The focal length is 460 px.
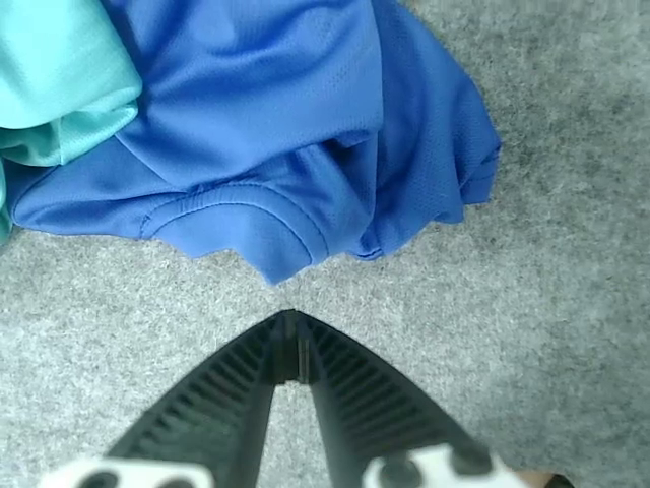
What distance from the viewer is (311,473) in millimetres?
219

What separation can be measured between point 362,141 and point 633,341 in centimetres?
14.2

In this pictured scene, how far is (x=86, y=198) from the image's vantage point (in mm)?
189

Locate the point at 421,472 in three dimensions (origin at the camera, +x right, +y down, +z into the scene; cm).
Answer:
(1.6, 3.6, 7.3)

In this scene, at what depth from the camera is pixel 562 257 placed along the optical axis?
0.615ft

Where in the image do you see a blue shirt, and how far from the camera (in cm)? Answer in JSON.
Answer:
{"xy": [296, 133], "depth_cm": 14.7}

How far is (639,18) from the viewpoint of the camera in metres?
0.167

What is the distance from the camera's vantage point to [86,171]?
18.7 centimetres

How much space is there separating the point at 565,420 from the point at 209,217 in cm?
17.2

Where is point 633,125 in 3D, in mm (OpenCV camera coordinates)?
(118, -46, 175)

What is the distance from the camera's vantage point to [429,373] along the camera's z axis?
0.201m

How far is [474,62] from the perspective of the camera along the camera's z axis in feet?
0.582

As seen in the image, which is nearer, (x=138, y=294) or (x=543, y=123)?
(x=543, y=123)

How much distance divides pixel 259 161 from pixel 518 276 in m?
0.116

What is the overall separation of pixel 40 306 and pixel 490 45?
23.0cm

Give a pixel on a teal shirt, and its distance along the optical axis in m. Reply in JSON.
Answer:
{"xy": [51, 82], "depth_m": 0.141}

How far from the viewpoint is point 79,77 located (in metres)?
0.144

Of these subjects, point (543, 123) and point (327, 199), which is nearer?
point (327, 199)
